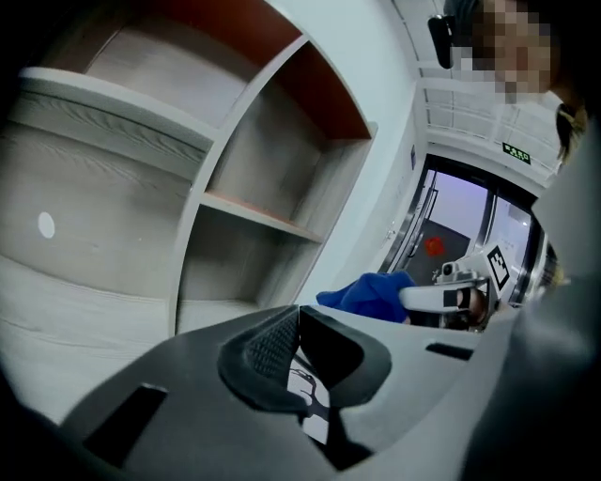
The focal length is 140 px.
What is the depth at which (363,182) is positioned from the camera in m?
0.585

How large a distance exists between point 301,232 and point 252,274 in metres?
0.223

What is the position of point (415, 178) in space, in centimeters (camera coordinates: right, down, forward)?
(138.4, -75.0, 134.9)

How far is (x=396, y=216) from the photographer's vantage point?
4.525ft

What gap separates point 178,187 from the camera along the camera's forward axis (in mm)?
196

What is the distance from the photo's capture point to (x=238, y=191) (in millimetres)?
271

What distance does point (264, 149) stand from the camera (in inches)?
10.50

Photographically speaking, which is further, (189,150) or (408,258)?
(408,258)

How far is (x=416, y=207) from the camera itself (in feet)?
5.650

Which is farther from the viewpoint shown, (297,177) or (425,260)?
(425,260)

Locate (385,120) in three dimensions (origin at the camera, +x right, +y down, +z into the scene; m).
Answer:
(0.415, -0.585, 0.507)

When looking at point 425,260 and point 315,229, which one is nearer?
point 315,229

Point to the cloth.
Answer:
(368,294)

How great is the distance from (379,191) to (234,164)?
0.723m

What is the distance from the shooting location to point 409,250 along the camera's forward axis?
2050 millimetres

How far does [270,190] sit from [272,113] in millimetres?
172

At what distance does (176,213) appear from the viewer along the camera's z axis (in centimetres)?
20.9

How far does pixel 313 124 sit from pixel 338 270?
687mm
